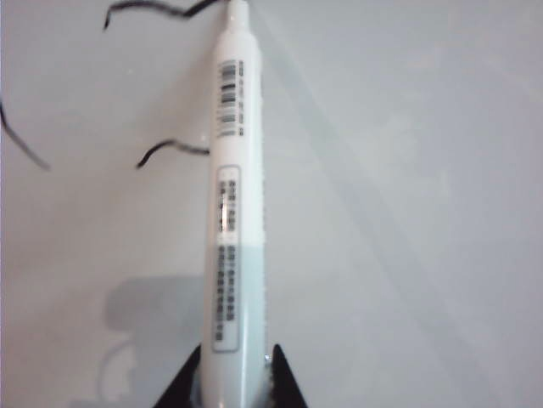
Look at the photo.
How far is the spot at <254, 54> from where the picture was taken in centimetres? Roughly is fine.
12cm.

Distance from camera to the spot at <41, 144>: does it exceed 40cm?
no

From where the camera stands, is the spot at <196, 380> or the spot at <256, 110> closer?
The spot at <196, 380> is closer.

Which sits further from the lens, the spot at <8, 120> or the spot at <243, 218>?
That's the spot at <8, 120>.

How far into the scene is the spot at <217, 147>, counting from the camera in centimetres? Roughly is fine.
Maybe 10cm.

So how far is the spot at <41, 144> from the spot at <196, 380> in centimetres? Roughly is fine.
roughly 14cm

